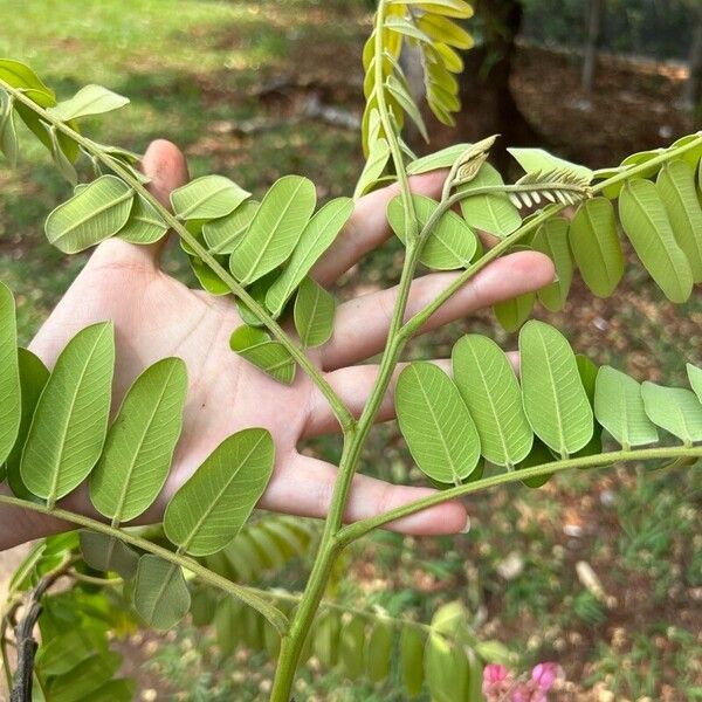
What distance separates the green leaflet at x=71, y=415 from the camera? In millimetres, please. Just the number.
379
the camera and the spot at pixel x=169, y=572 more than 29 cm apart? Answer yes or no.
Yes
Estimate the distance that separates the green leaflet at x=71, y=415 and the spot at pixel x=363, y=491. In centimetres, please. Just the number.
9.6
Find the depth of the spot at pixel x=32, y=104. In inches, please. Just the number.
16.7
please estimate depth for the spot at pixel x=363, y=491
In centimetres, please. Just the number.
40.6
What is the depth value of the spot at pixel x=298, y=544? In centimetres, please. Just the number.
53.4
